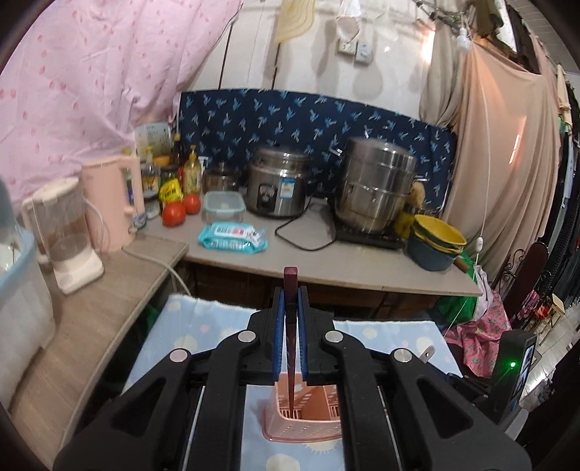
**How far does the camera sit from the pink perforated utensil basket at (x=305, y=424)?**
about 6.7 inches

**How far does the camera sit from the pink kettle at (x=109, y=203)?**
about 16.4 inches

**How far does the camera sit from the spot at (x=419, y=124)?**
about 34.7 inches

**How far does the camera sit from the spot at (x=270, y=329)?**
about 3.3 inches

